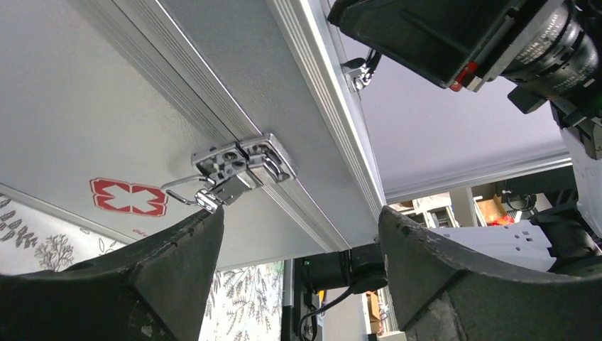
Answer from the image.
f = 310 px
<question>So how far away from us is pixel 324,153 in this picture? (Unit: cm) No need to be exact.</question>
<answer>Looks like 13 cm.</answer>
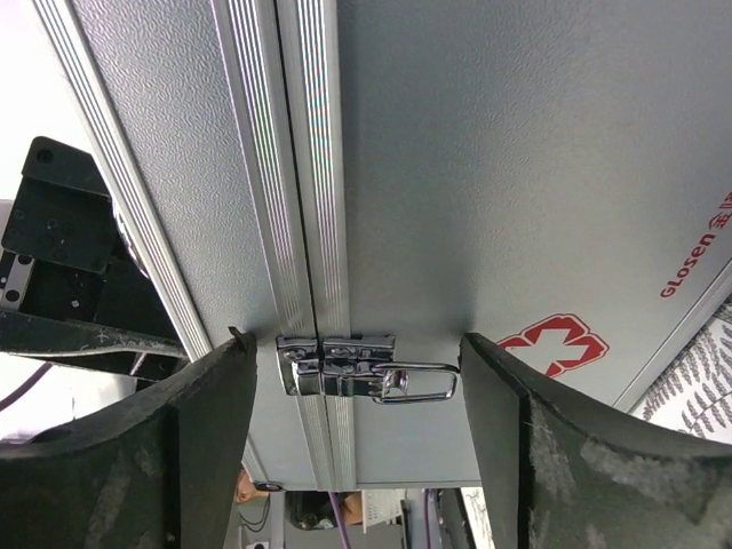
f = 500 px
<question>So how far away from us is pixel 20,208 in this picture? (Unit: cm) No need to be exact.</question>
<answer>Looks like 25 cm.</answer>
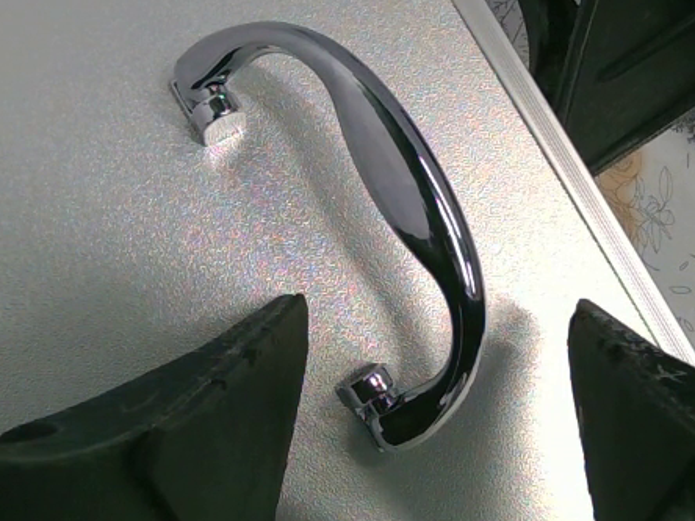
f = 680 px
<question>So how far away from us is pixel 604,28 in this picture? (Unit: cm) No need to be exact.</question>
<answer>Looks like 20 cm.</answer>
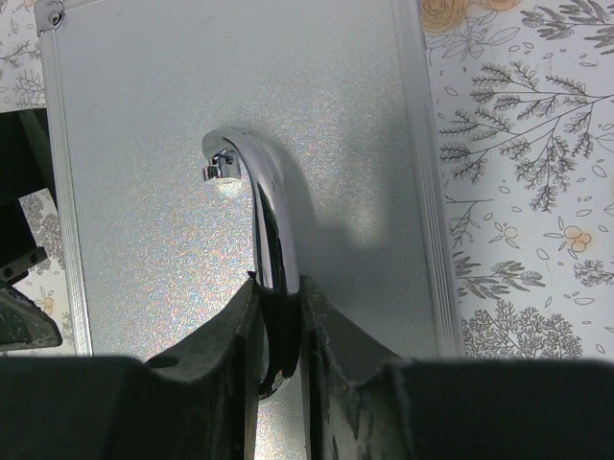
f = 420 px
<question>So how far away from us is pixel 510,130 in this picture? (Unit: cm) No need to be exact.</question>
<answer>Looks like 29 cm.</answer>
